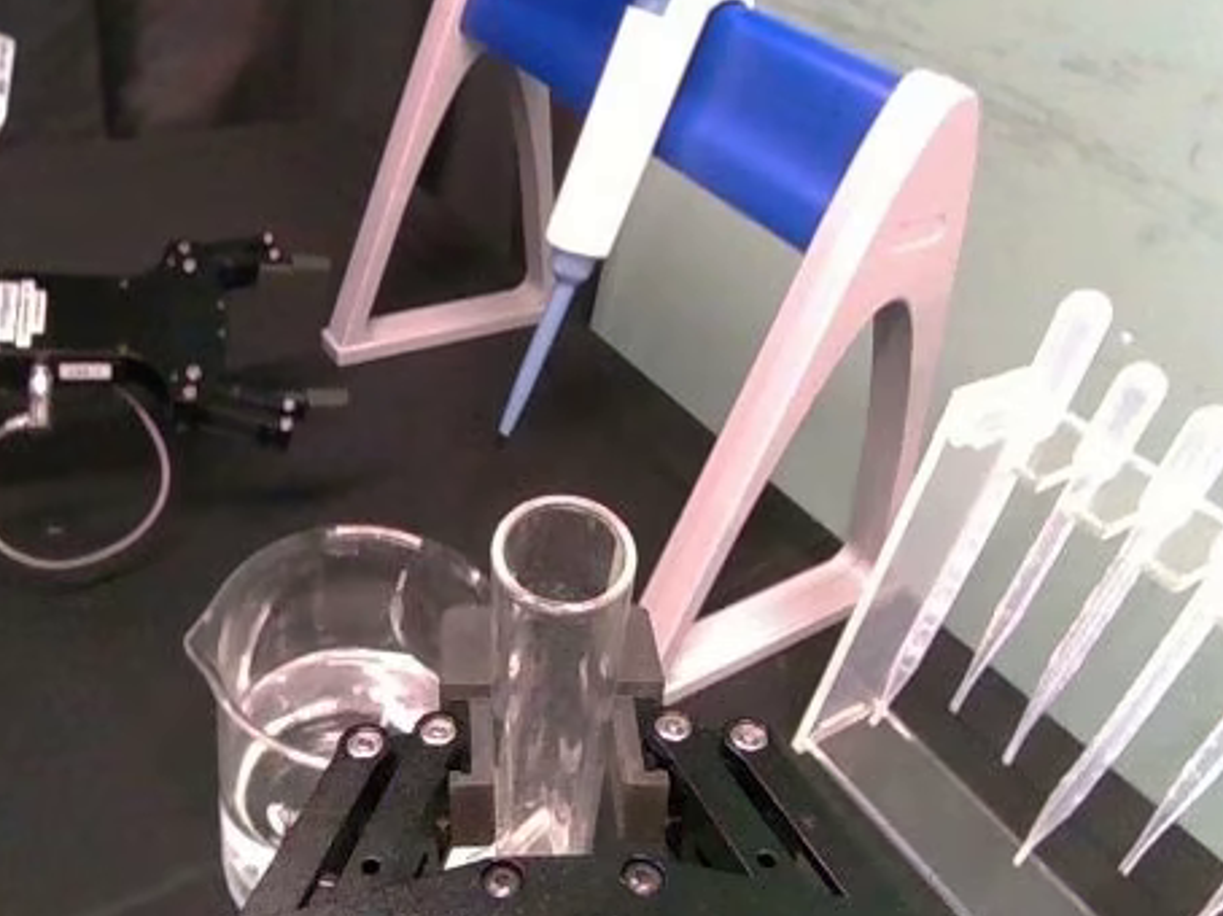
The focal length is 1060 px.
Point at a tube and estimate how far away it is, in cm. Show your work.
Position in the image: (564, 561)
Edges: (497, 676), (618, 676)
Apparent size = 618 - 497 = 121 px
Physical size ≈ 1.6 cm
Distance = focal length * physical size / apparent size = 1060 * 1.6 / 121 = 14.0 cm
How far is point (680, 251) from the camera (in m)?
1.037
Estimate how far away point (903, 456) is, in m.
0.455
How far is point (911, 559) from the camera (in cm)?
38.4
